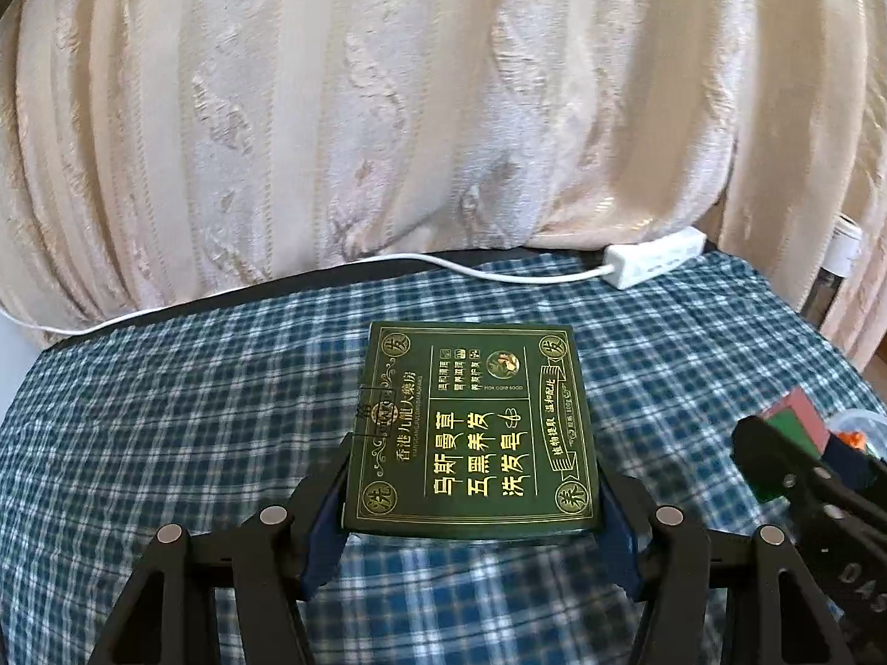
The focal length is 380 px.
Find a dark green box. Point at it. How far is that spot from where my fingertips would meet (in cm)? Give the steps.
Where the fingertips would meet: at (469, 438), depth ≈ 13.1 cm
Dark green box: at (473, 440), depth ≈ 9.7 cm
Ahead = object depth - fingertip depth = 9.7 - 13.1 = -3.4 cm
Right of the fingertips ≈ 0.1 cm
Down from the fingertips ≈ -0.9 cm
Total distance = √(ahead² + right² + down²) = √((-3.4)² + 0.1² + (-0.9)²) = 3.5 cm
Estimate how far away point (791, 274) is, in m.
0.462
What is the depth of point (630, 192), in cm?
41.1
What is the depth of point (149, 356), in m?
0.336
